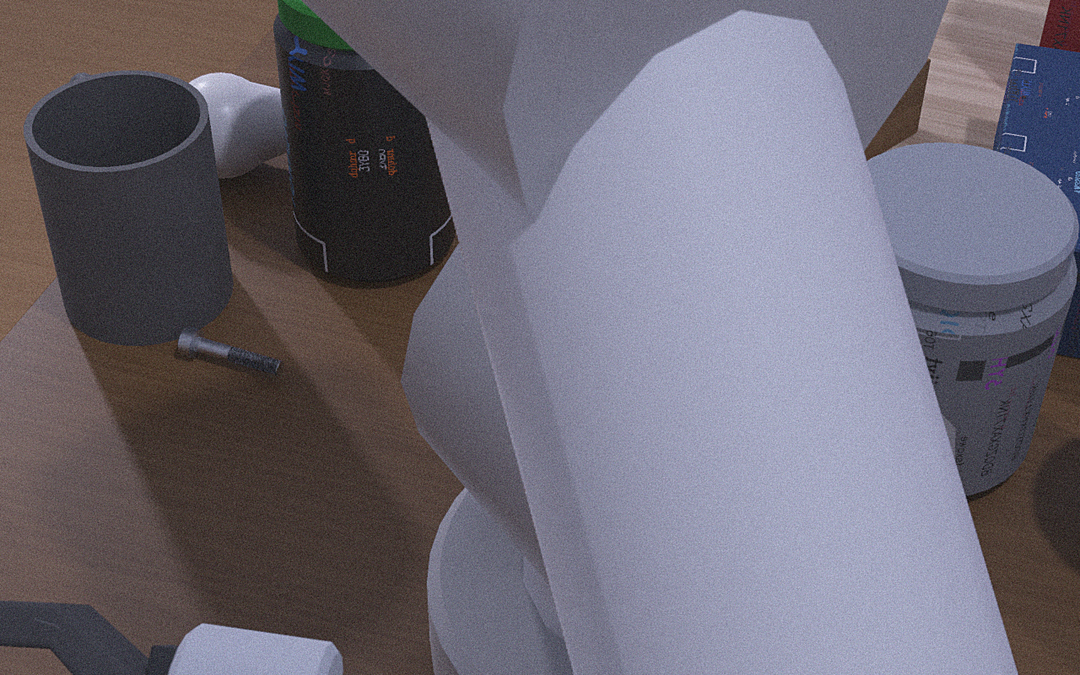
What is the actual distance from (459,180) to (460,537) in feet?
0.72

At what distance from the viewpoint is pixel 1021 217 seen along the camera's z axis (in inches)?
21.19

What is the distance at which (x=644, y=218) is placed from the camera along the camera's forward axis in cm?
29.6

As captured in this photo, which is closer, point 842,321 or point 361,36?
point 842,321

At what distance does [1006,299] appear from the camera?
0.52 m

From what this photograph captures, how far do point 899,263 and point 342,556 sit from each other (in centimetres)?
20.7

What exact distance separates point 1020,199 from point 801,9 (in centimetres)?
25.7

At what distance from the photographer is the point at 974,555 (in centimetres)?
31.4

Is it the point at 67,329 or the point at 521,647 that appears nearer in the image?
the point at 521,647

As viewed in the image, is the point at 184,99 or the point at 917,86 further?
the point at 917,86

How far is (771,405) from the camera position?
291 mm

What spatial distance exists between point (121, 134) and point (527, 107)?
0.40 metres

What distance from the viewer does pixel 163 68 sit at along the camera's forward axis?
2181 mm

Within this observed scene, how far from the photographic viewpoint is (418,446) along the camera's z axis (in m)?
0.60

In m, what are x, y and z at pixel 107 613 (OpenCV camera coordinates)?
(-0.140, 0.090, 0.541)

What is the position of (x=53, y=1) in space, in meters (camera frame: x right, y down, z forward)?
(-0.674, -0.466, 2.309)

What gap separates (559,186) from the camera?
0.988ft
